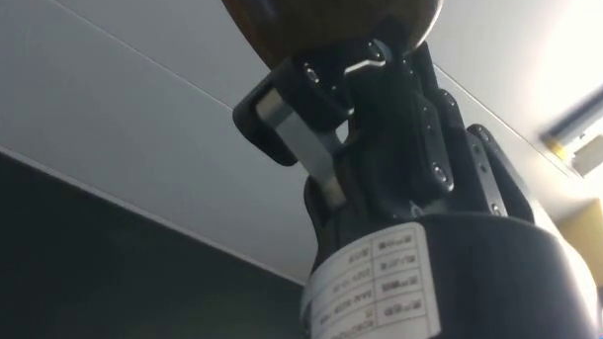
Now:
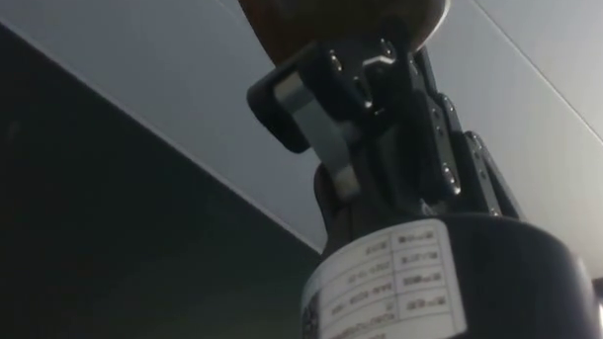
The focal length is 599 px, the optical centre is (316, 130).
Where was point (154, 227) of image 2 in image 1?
[60, 268]
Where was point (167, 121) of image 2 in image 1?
[53, 155]
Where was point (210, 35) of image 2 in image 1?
[85, 59]
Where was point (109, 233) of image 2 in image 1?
[11, 285]
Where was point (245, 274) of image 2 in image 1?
[165, 294]
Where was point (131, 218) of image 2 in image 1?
[33, 264]
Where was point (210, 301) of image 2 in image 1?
[133, 331]
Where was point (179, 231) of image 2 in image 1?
[87, 267]
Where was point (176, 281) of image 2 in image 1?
[94, 318]
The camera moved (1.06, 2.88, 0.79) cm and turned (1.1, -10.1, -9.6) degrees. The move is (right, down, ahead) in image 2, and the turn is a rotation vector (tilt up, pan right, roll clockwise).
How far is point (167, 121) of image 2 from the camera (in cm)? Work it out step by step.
Match in image 1: (53, 155)
Lens distortion: small
Without the rotation = (53, 155) rotated by (-1.1, 10.1, 9.6) degrees = (169, 132)
Disparity in y = 132 − 121 = 11 px
Pixels from centre = 132 − 130 = 2 px
Depth = (focal length × move down − pixels from centre × move ahead) ÷ disparity = (599 × 2.88 − 2 × 0.79) ÷ 11 = (1725.12 − 1.58) ÷ 11 = 1723.54 ÷ 11 = 156.7 cm
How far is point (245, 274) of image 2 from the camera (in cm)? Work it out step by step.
Match in image 1: (165, 294)
Lens distortion: small
Without the rotation = (165, 294) rotated by (-1.1, 10.1, 9.6) degrees = (247, 283)
Disparity in y = 283 − 274 = 9 px, too small to triangulate
Estimated depth ≈ 169.3 cm
